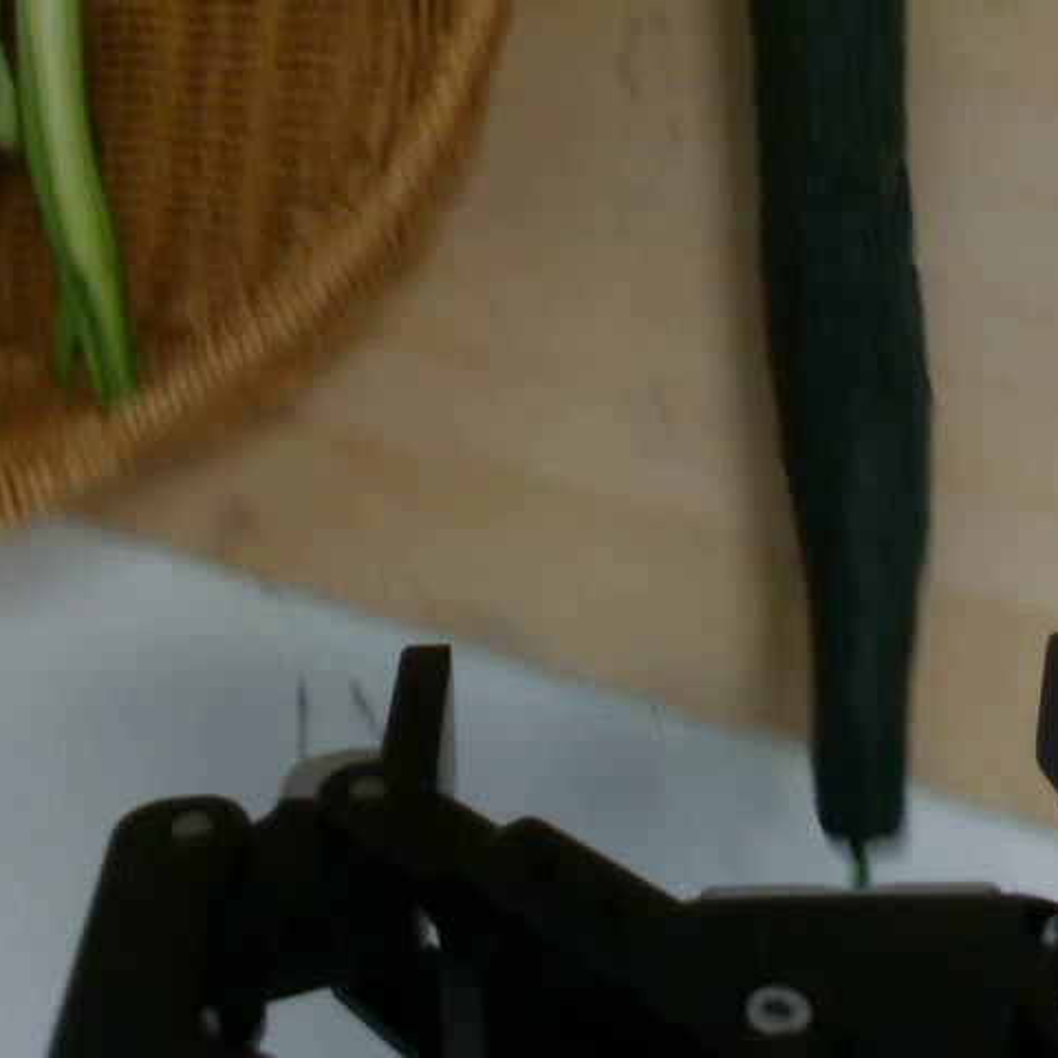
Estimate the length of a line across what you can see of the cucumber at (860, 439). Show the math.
Real size ≈ 3.2 cm
Opposite edges: (782, 445), (931, 435)
Size in pixels = √((931 − 782)² + (445 − 435)²) = 149 px
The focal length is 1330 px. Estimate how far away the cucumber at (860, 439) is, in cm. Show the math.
Distance from the camera = focal length × real size ÷ size in pixels = 1330 × 3.2 ÷ 149 = 28.6 cm
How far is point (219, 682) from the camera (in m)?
0.344
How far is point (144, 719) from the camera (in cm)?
34.5
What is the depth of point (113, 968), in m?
0.108
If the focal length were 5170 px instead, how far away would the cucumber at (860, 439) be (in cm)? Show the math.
Distance from the camera = focal length × real size ÷ size in pixels = 5170 × 3.2 ÷ 149 = 111.0 cm
